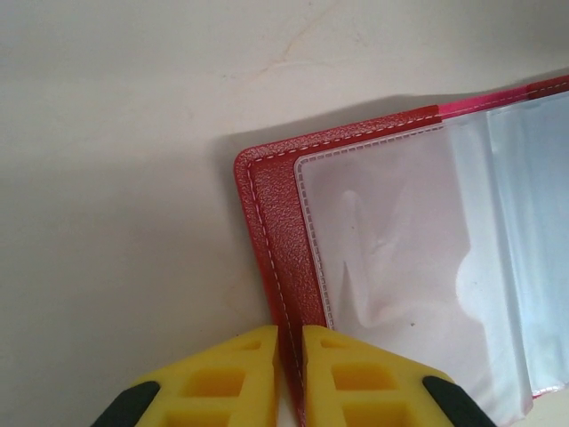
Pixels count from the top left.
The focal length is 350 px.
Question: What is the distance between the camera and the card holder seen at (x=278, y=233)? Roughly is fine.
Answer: 9 centimeters

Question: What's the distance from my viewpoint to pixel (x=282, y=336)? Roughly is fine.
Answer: 9 centimeters

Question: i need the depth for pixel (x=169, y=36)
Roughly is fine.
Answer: 8 centimeters

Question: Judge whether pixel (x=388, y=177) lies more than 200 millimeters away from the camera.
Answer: nope

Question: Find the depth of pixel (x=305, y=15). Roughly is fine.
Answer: 9 centimeters

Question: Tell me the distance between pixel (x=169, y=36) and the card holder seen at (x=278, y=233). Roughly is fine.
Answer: 5 centimeters

